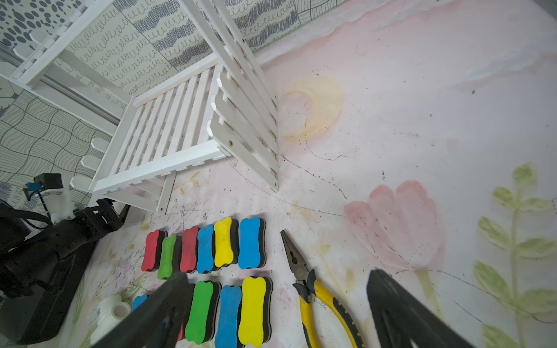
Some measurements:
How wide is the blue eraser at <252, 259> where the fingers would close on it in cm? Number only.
4.0

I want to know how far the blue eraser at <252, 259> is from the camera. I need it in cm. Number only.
28.7

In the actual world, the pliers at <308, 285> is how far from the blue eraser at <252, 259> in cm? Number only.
8.8

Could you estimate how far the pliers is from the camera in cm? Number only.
24.5

